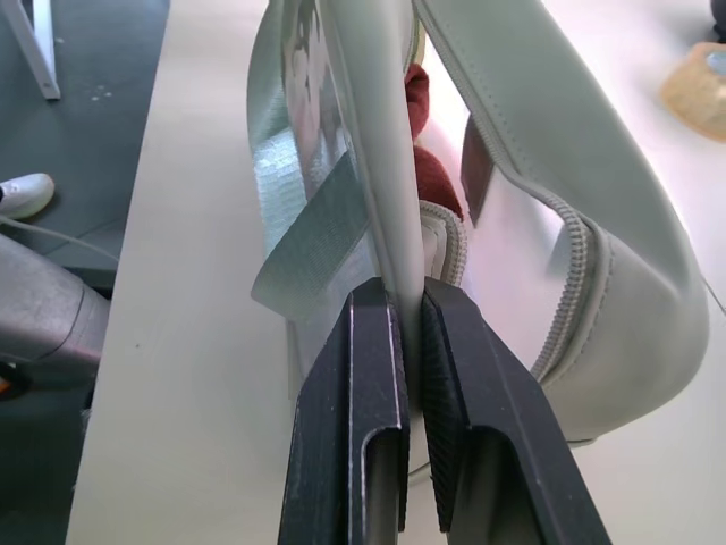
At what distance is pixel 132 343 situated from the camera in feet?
0.71

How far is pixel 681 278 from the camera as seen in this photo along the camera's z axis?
98 millimetres

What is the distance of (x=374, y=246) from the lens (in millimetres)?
90

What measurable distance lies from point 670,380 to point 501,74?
0.284 ft

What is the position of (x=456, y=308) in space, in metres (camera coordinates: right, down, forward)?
(0.017, 0.007, 0.076)

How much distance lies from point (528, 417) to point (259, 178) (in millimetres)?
170

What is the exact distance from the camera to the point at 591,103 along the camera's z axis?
0.382 ft

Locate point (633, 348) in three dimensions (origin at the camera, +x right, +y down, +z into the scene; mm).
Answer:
(58, 17, 93)

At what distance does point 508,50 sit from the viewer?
122 mm

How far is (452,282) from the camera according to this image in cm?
10.6

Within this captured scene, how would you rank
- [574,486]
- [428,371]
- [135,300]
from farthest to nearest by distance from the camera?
[135,300]
[428,371]
[574,486]

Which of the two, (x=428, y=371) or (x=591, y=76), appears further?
(x=591, y=76)

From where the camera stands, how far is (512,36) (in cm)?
12.3

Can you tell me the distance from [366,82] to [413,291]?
0.04 metres

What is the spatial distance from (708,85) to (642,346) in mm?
450

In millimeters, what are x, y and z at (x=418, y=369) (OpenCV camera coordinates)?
(11, 19, 82)

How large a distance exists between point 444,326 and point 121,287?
0.683 ft

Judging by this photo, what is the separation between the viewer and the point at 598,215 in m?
0.10

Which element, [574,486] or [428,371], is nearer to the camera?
[574,486]

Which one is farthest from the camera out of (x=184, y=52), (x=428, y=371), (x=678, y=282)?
(x=184, y=52)

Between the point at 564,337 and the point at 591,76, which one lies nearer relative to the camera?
the point at 564,337

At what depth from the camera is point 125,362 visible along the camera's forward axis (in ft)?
0.69

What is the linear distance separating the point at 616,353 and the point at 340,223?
6.8cm
